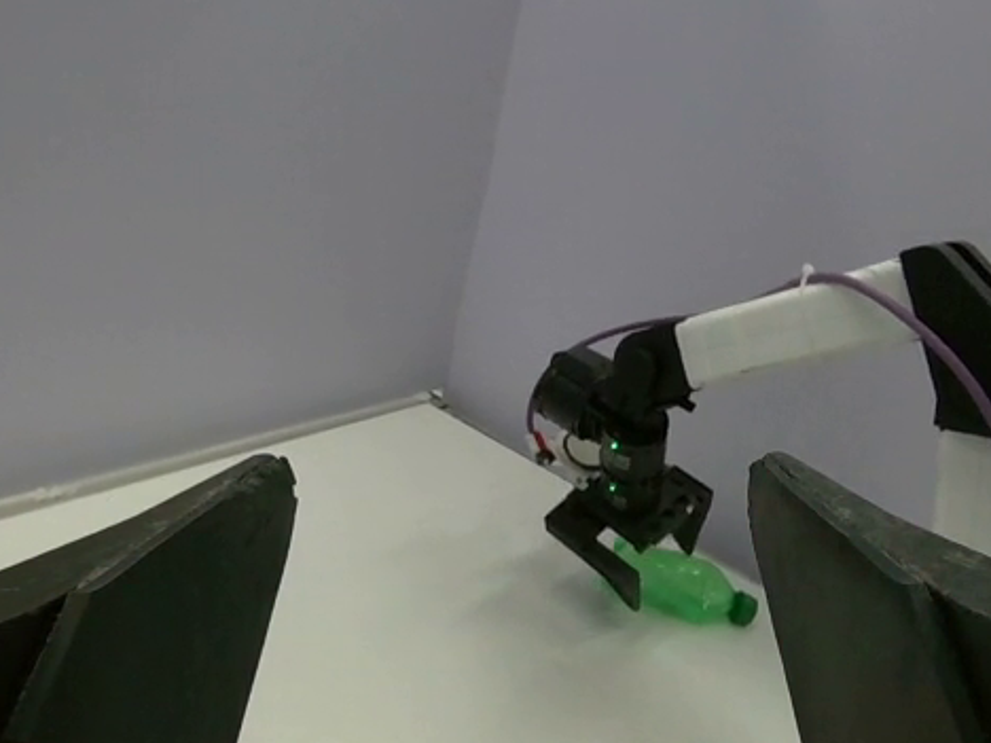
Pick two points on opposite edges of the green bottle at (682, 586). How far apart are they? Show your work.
True size ≈ 6.3 cm
Edges: (673, 616), (692, 555)
Size in the image = √((692 - 673)² + (616 - 555)²) = 64 px
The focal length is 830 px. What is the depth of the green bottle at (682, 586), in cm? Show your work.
Distance = focal length × true size / size in the image = 830 × 6.3 / 64 = 81.7 cm
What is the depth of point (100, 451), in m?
0.838
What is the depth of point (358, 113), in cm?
91.4
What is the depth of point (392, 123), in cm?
95.7
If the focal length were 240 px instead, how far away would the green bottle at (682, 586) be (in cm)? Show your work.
Distance = focal length × true size / size in the image = 240 × 6.3 / 64 = 23.6 cm
